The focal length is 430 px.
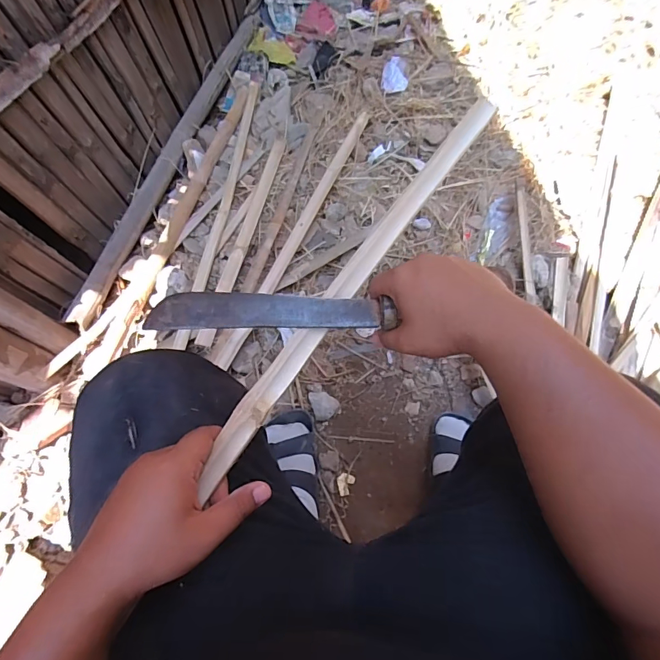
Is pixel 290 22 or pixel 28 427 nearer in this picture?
pixel 28 427

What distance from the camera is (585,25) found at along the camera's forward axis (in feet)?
3.604

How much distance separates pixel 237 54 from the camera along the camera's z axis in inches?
44.41

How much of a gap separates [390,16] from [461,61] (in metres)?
0.244

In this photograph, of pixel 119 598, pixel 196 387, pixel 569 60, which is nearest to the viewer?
pixel 119 598

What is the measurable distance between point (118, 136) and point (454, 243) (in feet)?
2.329

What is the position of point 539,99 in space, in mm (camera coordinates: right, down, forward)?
(495, -543, 1016)

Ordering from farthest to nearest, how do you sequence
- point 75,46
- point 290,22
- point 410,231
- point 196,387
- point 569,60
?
point 290,22, point 569,60, point 410,231, point 75,46, point 196,387

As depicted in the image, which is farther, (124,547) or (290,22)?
(290,22)

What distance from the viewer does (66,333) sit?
0.790 metres

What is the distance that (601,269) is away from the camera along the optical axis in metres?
0.806

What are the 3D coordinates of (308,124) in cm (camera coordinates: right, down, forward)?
(-5.2, -49.1, 102.6)

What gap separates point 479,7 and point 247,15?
2.062ft

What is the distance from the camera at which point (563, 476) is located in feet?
0.877

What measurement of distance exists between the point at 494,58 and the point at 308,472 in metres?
1.102

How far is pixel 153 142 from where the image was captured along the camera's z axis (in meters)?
0.938

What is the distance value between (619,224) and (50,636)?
1.019m

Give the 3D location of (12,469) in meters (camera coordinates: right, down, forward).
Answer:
(-0.535, 0.235, 0.725)

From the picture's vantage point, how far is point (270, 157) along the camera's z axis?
100.3 centimetres

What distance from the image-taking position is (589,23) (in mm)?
1100

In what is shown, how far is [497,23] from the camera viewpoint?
1.132 metres

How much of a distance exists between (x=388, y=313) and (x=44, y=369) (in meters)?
0.664

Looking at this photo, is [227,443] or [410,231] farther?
[410,231]
